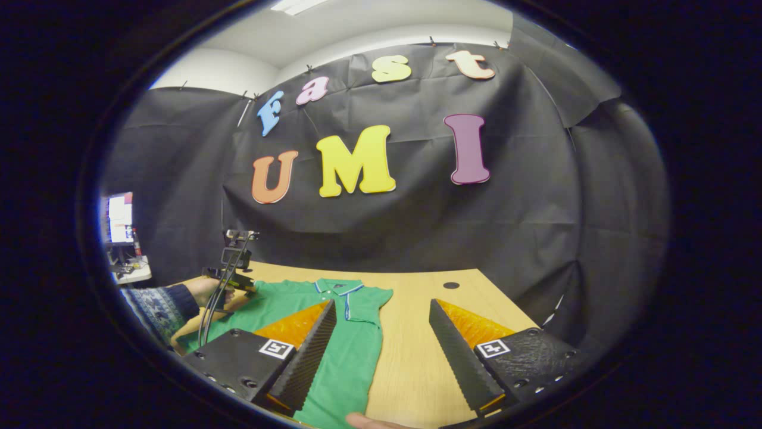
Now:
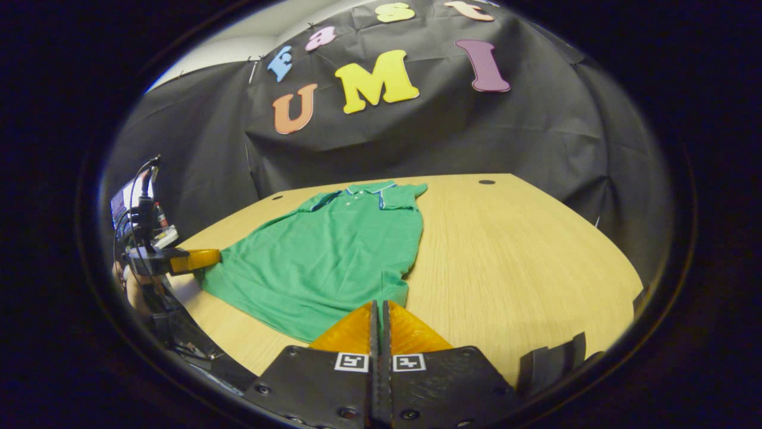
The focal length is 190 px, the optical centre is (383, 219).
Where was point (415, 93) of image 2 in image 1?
[392, 185]
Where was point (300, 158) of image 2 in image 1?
[273, 232]
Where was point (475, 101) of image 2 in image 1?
[451, 195]
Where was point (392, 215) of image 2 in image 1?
[356, 328]
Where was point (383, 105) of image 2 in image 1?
[358, 195]
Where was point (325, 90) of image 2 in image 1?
[304, 162]
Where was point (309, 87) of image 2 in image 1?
[290, 154]
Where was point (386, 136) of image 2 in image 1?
[357, 227]
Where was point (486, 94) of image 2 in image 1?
[464, 186]
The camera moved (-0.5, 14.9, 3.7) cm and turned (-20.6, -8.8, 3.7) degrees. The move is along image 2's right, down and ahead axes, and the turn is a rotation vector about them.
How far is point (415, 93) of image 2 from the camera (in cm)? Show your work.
Same point in image 1: (392, 185)
Lens distortion: too large to triangulate
Estimated depth ≈ 56.3 cm
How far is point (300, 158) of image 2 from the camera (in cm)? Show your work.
Same point in image 1: (273, 232)
Lens distortion: too large to triangulate
Estimated depth ≈ 88.0 cm
